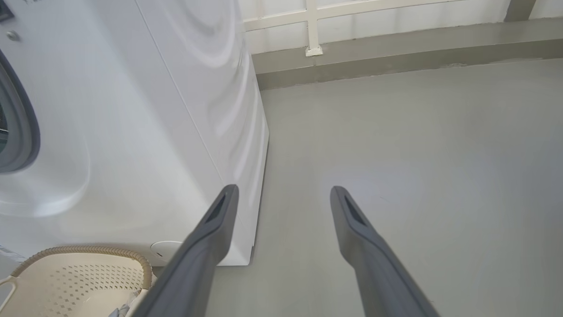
Q1. Find the distance between the white wall at (424,16) and the camera. In mm, please. Roughly is fine.
A1. 972 mm.

Q2. Pixel (474,296) and the low grey ledge at (400,54): which of them is farther from the lens?
A2. The low grey ledge at (400,54).

Q3. If you measured from the camera, how much farther would pixel (479,117) be than pixel (60,228), in mm? Roughly is fine.
A3. 282 mm farther.

Q4. Is pixel (271,113) further away from the camera than pixel (53,207)?
A4. Yes.

Q5. How far is pixel (464,37) from me, looking through this camera, in mm? Roughly is fine.
A5. Depth: 888 mm.

